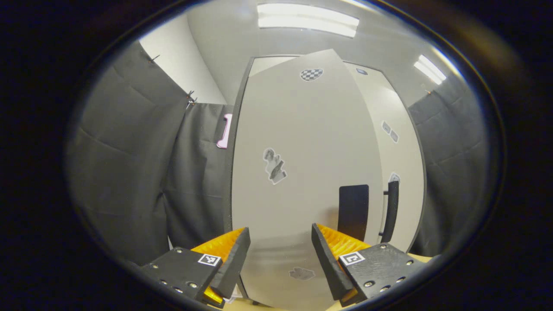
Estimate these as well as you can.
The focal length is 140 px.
1. Where along the depth axis is the spot at pixel (203, 68), counting from the camera, in cm? Round it. Number only.
171
2. How far off is the spot at pixel (168, 102) from whoever took this picture, in cm? Round it. Number only.
72
3. Depth of the spot at pixel (234, 127) from the viewer, in cm? Round it. Number only.
29
4. How far does the spot at pixel (207, 90) lie from the point of view of this shot, in cm? Round it. Number only.
199
5. I need to know: is the spot at pixel (198, 203) nearer the camera than the spot at pixel (198, 131) is? Write 1 for yes and 0 for no.
1
6. What's the depth of the spot at pixel (180, 244) in this frame, in cm? Round it. Number only.
55
